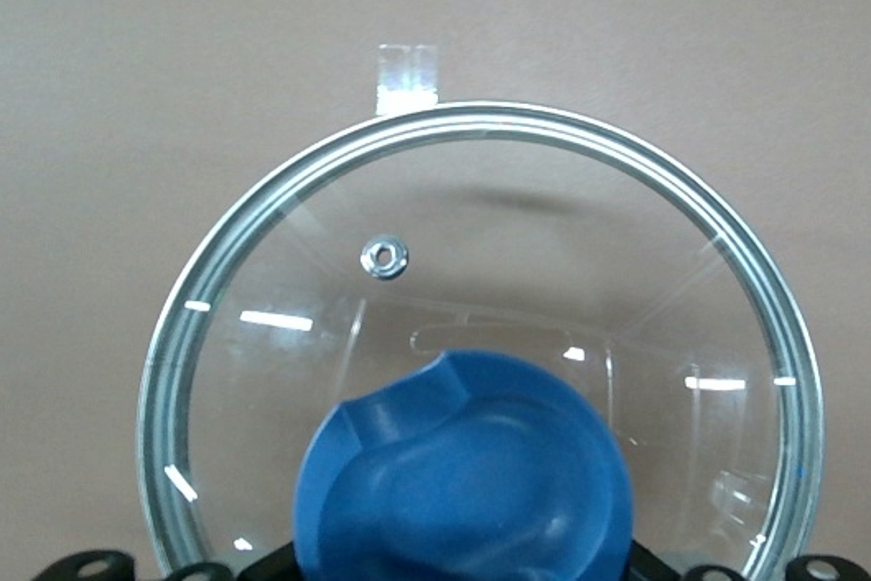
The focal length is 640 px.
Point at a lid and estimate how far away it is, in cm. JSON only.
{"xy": [532, 234], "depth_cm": 26.7}
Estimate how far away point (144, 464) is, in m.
0.164
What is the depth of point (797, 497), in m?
0.166
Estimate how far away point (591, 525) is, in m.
0.112
